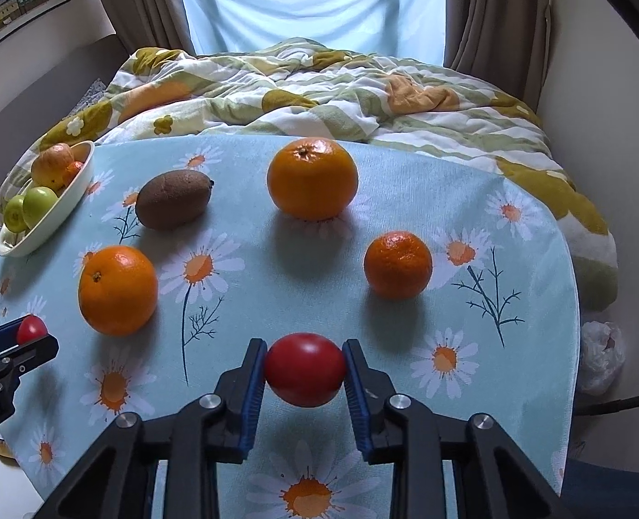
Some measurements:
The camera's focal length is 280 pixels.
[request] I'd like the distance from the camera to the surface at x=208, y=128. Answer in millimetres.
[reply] The surface at x=208, y=128 sits about 640 mm away.
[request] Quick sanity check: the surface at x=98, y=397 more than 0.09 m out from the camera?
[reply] Yes.
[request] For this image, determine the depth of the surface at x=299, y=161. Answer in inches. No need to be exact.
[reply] Estimated at 6 in.
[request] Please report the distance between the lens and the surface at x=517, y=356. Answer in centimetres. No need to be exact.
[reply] It's roughly 13 cm from the lens.
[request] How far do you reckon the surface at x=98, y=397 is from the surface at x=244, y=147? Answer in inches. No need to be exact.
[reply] They're about 10 in apart.
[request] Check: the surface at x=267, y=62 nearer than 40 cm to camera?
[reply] No.
